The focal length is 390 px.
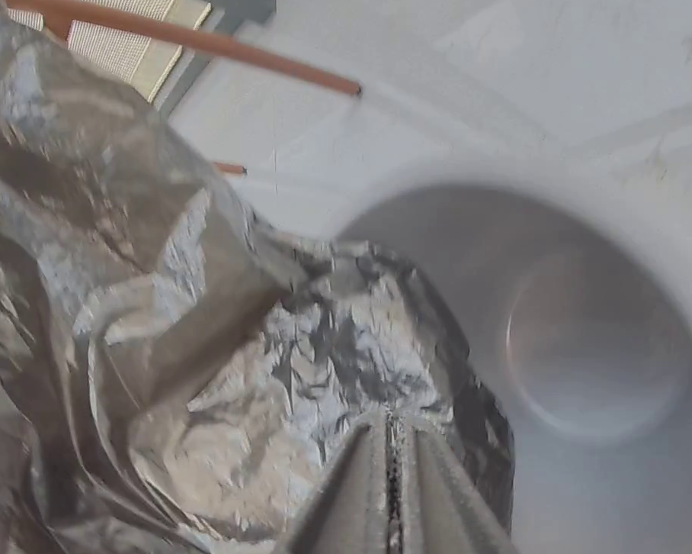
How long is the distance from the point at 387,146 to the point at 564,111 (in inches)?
9.10

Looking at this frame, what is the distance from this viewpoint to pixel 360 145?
1.713 ft

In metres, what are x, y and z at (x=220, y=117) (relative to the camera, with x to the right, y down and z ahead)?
(-0.306, -0.367, 0.876)

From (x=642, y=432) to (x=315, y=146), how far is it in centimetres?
56.1

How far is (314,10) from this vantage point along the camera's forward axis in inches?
23.84

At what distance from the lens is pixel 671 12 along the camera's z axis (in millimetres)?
222

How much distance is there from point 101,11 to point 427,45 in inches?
14.57

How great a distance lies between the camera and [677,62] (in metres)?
0.23

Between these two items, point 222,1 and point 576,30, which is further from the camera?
point 222,1

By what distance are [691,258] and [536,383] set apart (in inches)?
6.96

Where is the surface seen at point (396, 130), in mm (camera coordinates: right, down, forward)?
(62, -185, 472)

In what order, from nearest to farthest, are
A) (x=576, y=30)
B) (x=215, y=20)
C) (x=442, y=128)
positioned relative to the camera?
(x=576, y=30) → (x=442, y=128) → (x=215, y=20)

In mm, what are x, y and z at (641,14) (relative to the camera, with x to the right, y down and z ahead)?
(263, -230, 243)

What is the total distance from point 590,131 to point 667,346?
0.654ft

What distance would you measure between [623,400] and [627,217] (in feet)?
0.52

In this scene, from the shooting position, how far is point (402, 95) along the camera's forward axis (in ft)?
1.52

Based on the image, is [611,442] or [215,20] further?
[215,20]

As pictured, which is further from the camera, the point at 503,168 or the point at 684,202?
the point at 503,168

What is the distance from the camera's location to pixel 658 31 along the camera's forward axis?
0.23 meters

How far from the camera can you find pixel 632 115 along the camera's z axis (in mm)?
265

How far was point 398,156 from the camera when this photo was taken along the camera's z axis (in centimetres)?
47.1

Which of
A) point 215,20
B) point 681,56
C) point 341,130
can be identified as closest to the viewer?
point 681,56

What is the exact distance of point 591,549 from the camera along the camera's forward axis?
0.29 metres
